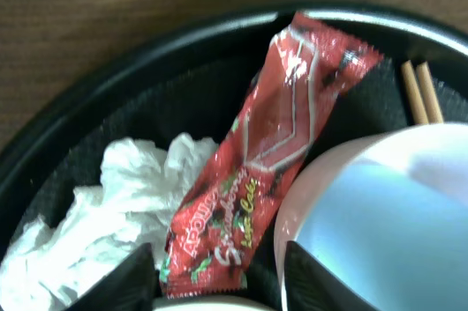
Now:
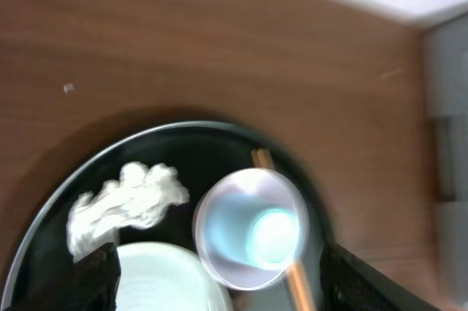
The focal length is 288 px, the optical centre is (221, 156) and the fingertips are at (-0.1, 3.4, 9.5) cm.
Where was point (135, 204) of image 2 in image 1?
[142, 227]
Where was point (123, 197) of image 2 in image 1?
[114, 219]
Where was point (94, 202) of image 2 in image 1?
[55, 237]
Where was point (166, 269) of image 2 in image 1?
out of view
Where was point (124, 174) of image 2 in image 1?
[106, 170]
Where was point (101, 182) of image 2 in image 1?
[69, 192]
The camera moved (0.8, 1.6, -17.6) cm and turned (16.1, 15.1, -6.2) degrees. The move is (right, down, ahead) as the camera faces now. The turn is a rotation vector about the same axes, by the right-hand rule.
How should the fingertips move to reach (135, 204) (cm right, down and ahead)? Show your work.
In image 1: (142, 227)
Lens distortion: small
Without the rotation = (142, 227) rotated by (-16.1, -15.1, 6.2) degrees = (20, 322)
Parallax in y = 322 - 204 = 118 px
Pixels from centre = 322 - 156 = 166 px
Depth = (focal length · move down - pixels from centre · move ahead) / parallax = (288 · 1.6 - 166 · (-17.6)) / 118 = (460.8 - (-2921.6)) / 118 = 3382.4 / 118 = 28.7 cm
Right of the camera = (x - centre x) · depth / focal length = (135 - 221) · 28.7 / 288 = -8.6 cm
Down from the camera = (y - centre y) · depth / focal length = (204 - 156) · 28.7 / 288 = 4.8 cm
From the fingertips = (right, down, depth) - fingertips = (-8.6, 4.8, 28.7) - (-0.1, 3.4, 9.5) = (-8.5, 1.4, 19.2) cm
If I closed now, would that point be between the fingertips? no
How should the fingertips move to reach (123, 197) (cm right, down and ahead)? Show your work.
In image 1: (114, 219)
Lens distortion: small
Without the rotation = (114, 219) rotated by (-16.1, -15.1, 6.2) degrees = (-18, 311)
Parallax in x = -18 - 123 = -141 px
Pixels from centre = -18 - 221 = -239 px
Depth = (focal length · move right - pixels from centre · move ahead) / parallax = (288 · 0.8 - (-239) · (-17.6)) / (-141) = (230.4 - 4206.4) / (-141) = -3976 / (-141) = 28.2 cm
Right of the camera = (x - centre x) · depth / focal length = (123 - 221) · 28.2 / 288 = -9.6 cm
Down from the camera = (y - centre y) · depth / focal length = (197 - 156) · 28.2 / 288 = 4.0 cm
From the fingertips = (right, down, depth) - fingertips = (-9.6, 4.0, 28.2) - (-0.1, 3.4, 9.5) = (-9.5, 0.6, 18.7) cm
If I closed now, would that point be between the fingertips? no
